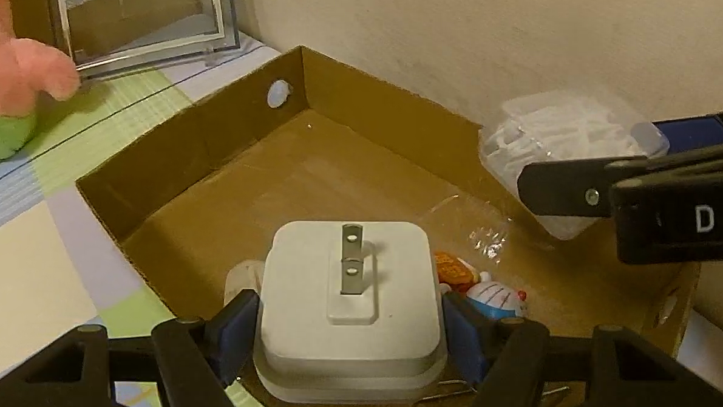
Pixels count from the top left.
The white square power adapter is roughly 5.3 centimetres across.
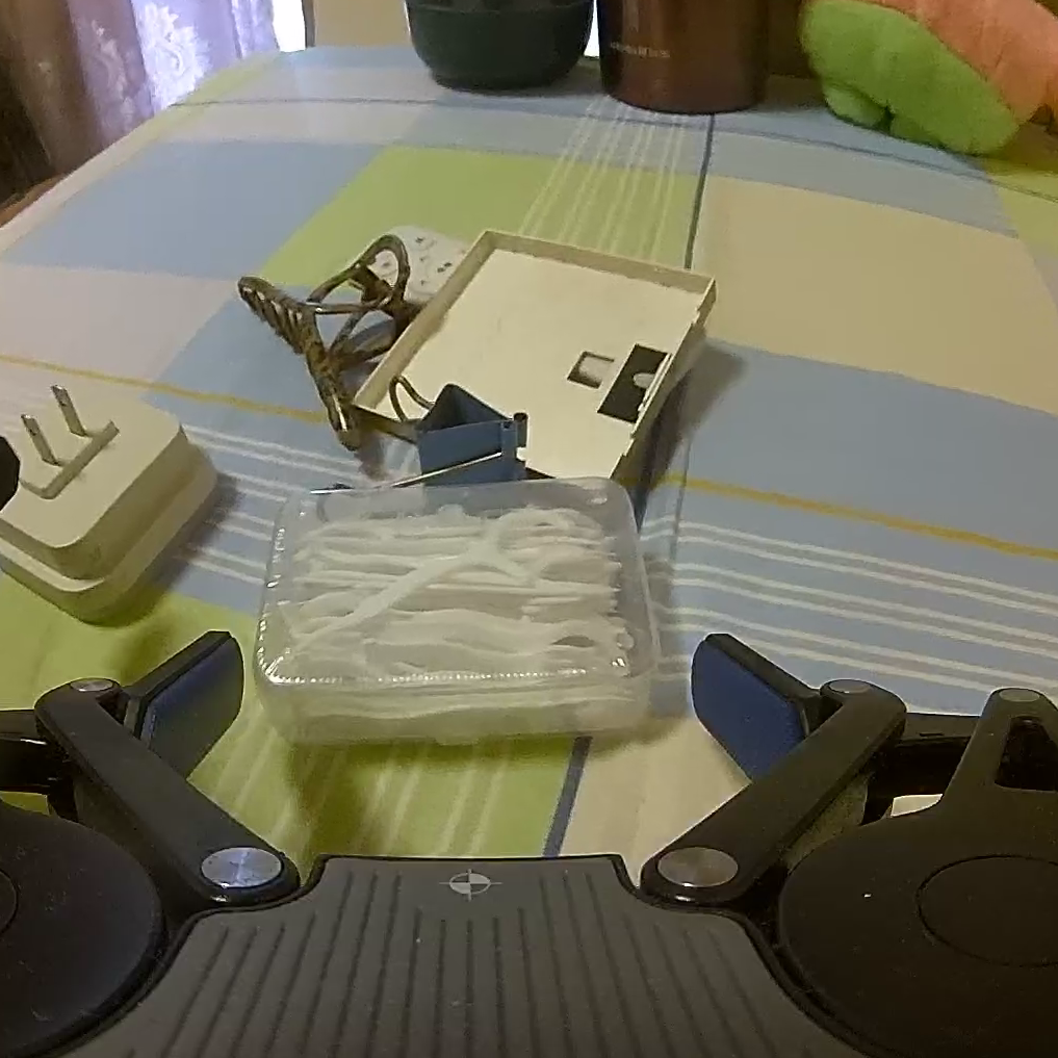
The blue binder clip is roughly 2.6 centimetres across.
